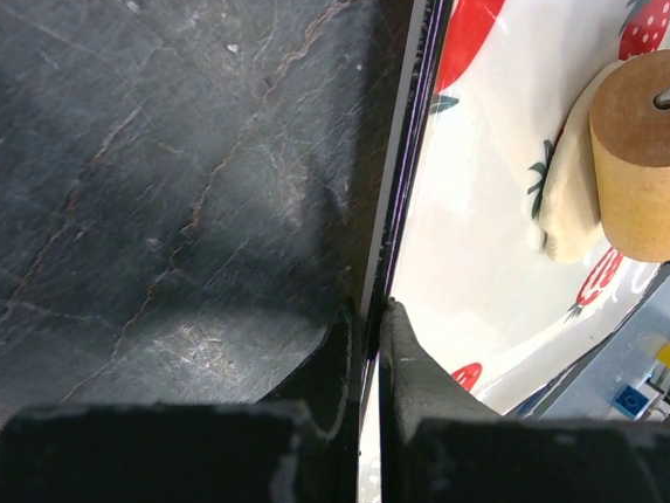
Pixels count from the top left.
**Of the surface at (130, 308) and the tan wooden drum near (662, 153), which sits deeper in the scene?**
Seen from the camera, of the surface at (130, 308) and the tan wooden drum near (662, 153) the further one is the tan wooden drum near (662, 153).

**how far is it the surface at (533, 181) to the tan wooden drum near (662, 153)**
From the surface at (533, 181) to the tan wooden drum near (662, 153) it is 42 mm.

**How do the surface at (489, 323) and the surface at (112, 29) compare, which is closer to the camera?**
The nearer to the camera, of the surface at (489, 323) and the surface at (112, 29), is the surface at (112, 29).

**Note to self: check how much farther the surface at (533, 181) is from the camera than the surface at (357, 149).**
Taking the surface at (357, 149) as the reference, the surface at (533, 181) is farther away by 56 mm.

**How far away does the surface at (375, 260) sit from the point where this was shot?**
Measured from the camera, the surface at (375, 260) is 122 mm away.

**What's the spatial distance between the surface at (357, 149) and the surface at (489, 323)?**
In the real scene, the surface at (357, 149) and the surface at (489, 323) are separated by 132 mm, point to point.

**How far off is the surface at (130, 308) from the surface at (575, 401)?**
The vector from the surface at (575, 401) to the surface at (130, 308) has a length of 468 mm.

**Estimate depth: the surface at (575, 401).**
The surface at (575, 401) lies at roughly 464 mm from the camera.

